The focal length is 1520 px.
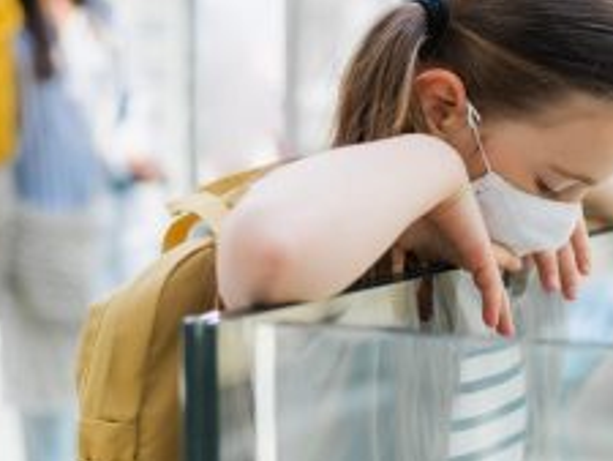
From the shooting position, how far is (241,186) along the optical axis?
1.21m

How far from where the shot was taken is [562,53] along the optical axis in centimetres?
129

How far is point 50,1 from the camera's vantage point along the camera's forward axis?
135 inches

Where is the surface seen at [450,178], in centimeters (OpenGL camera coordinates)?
(11, 4, -118)

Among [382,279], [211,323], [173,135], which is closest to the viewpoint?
[211,323]

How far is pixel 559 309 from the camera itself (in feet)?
5.30

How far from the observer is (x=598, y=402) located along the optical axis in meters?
1.38

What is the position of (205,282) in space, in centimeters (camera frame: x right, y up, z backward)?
(-7, -4, -114)

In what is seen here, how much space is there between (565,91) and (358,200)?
0.31 m

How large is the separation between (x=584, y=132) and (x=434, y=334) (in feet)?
1.04

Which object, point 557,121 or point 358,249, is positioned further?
point 557,121

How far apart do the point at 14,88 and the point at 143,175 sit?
0.48 meters

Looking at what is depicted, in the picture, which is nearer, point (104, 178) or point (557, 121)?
point (557, 121)

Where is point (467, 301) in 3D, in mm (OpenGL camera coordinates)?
(140, -62, -1313)

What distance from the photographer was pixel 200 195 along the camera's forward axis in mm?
1166

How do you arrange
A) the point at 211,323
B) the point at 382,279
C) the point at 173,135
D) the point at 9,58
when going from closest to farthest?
1. the point at 211,323
2. the point at 382,279
3. the point at 9,58
4. the point at 173,135

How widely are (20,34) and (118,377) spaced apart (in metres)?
2.44

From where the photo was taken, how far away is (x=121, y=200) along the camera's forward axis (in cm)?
384

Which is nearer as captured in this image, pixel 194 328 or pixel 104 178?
pixel 194 328

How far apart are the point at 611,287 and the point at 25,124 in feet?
6.11

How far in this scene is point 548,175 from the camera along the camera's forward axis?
1362 millimetres

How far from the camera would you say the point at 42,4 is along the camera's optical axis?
11.1 feet

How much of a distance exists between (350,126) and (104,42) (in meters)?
2.32
